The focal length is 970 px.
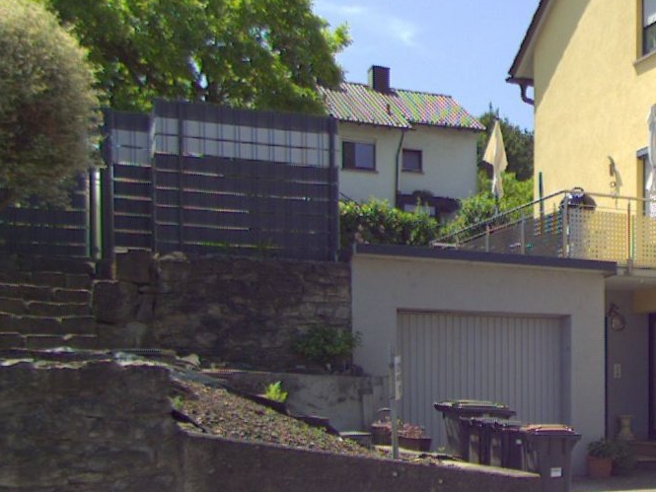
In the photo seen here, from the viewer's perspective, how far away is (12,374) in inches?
262

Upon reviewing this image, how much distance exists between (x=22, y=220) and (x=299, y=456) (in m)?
6.68

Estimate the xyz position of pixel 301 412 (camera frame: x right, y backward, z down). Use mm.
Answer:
(-258, -9710, 1562)

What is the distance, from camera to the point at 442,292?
12431mm

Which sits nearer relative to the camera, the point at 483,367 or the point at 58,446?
the point at 58,446

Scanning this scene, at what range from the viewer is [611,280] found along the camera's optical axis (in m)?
15.4

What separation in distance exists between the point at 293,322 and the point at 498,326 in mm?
2756

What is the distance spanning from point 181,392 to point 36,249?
4.94 m

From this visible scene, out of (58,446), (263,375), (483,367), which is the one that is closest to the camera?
(58,446)

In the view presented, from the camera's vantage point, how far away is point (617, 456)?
503 inches

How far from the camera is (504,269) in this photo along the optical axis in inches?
499

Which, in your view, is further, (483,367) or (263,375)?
(483,367)

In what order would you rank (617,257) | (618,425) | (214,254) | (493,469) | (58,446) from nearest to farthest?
(58,446), (493,469), (214,254), (617,257), (618,425)

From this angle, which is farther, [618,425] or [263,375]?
[618,425]

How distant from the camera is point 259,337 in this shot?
11823 mm

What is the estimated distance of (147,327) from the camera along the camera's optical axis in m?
11.6

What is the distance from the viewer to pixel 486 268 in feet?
41.5

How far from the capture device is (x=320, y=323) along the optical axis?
1201 centimetres

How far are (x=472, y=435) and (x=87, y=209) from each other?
6126 millimetres

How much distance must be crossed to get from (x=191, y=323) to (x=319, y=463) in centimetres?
479

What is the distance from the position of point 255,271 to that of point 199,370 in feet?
8.24

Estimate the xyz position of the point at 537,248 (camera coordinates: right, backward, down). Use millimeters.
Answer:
(3125, -14561, -6)

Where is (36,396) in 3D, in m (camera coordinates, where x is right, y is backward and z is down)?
(-1.79, -6.70, 0.94)
